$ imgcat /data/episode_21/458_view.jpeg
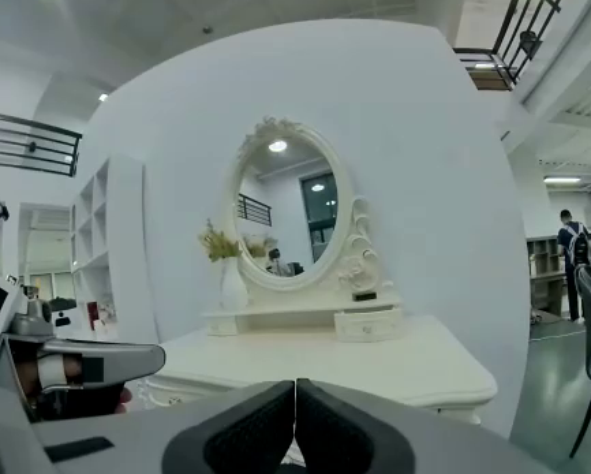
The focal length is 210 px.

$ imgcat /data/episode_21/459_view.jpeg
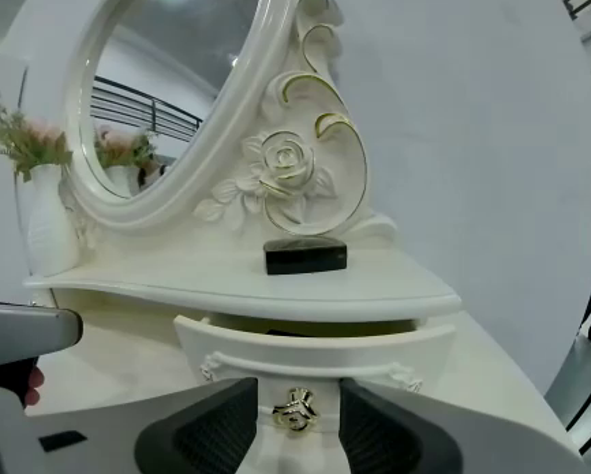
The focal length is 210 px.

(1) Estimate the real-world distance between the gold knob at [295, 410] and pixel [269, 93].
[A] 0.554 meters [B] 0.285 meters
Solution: B
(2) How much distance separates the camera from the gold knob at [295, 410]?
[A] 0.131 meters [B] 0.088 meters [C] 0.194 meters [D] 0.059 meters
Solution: B
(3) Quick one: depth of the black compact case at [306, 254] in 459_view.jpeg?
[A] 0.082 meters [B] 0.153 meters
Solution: B
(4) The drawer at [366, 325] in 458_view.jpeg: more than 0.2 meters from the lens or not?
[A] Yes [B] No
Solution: A
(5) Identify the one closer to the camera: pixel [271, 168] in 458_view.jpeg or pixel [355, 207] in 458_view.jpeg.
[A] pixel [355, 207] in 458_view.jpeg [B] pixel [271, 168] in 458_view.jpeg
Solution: A
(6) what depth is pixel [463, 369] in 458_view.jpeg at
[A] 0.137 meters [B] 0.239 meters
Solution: B
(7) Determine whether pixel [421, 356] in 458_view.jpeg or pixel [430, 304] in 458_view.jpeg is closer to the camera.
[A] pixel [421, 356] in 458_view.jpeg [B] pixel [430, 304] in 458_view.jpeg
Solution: A
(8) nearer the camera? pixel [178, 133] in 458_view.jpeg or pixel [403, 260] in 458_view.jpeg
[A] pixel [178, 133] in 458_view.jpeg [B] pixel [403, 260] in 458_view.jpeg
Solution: B
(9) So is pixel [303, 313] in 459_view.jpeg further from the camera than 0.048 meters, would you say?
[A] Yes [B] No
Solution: A
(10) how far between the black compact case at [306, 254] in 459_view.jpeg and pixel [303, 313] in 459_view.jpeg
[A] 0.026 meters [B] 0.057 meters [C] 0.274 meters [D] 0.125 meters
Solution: B
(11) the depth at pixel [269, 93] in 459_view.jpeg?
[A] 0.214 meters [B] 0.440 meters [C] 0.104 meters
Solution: A
